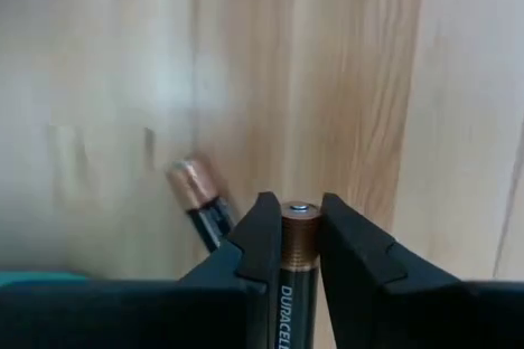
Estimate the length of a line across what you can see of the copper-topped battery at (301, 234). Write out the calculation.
Physical size ≈ 1.7 cm
Edge pixels: (301, 203), (301, 270)
Size in the image = 270 - 203 = 67 px
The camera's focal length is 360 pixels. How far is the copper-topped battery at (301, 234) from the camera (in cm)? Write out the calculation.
Distance = focal length * physical size / size in the image = 360 * 1.7 / 67 = 9.1 cm
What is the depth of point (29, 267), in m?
0.144
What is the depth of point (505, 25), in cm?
12.5
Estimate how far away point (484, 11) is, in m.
0.124
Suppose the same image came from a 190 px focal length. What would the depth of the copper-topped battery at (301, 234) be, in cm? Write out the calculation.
Distance = focal length * physical size / size in the image = 190 * 1.7 / 67 = 4.8 cm
